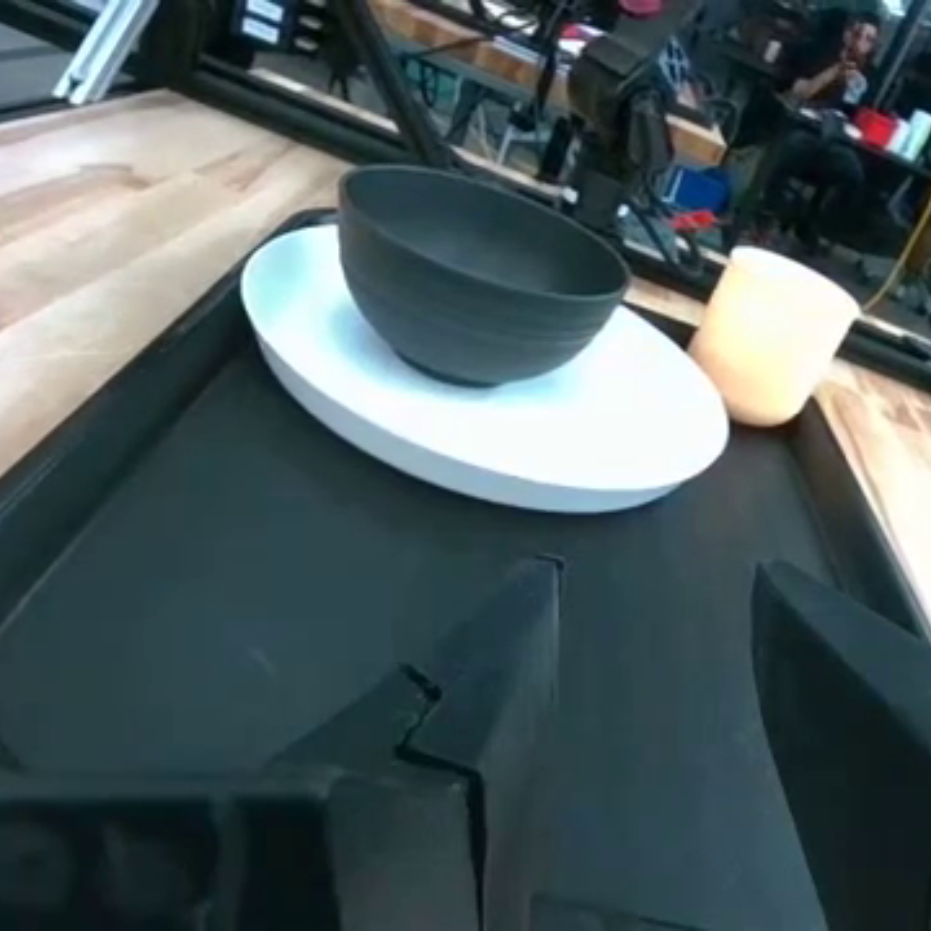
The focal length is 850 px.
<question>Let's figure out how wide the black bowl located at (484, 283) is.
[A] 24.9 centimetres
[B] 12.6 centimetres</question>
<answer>B</answer>
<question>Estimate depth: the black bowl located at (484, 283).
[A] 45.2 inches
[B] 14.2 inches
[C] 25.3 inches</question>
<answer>B</answer>
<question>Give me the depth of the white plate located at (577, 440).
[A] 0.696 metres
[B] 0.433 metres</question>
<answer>B</answer>
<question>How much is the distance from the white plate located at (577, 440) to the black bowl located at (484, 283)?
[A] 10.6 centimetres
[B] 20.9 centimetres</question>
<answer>A</answer>
